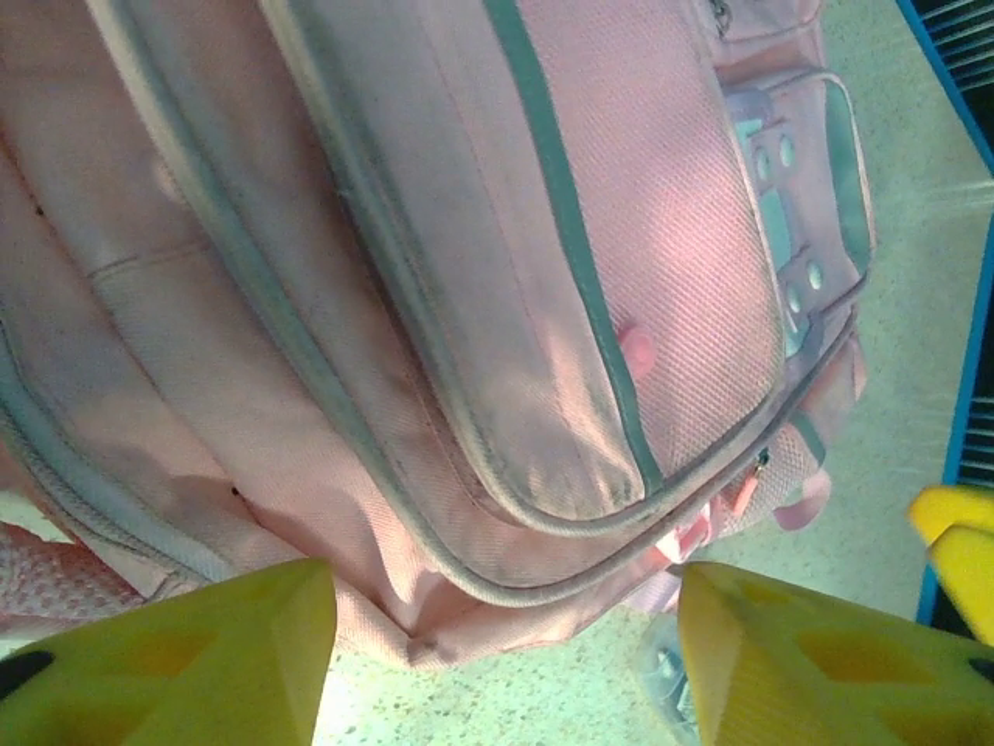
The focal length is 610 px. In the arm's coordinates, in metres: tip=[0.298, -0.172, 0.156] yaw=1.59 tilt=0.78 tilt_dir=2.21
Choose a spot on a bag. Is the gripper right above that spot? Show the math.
Bag: at (457, 302)
Spot straight below the gripper: (342, 507)
Error right in the picture ~ 0.017 m
Error up in the picture ~ 0.047 m
Picture right, in the arm's axes = (cos(yaw), sin(yaw)) = (cos(1.59), sin(1.59)) = (-0.019, 1.000)
Picture up, in the arm's axes = (-sin(yaw), cos(yaw)) = (-1.000, -0.019)
Move = error right * picture right + error up * picture up = 0.017 * (-0.019, 1.000) + 0.047 * (-1.000, -0.019) = (-0.047, 0.016) m
New position = tip + move = (0.298, -0.172) + (-0.047, 0.016) = (0.251, -0.156) m
Distance to move = sqrt((-0.047)**2 + 0.016**2) = 0.050 m
Lined up (within 0.02 m)? 0.050 >= 0.02, so no
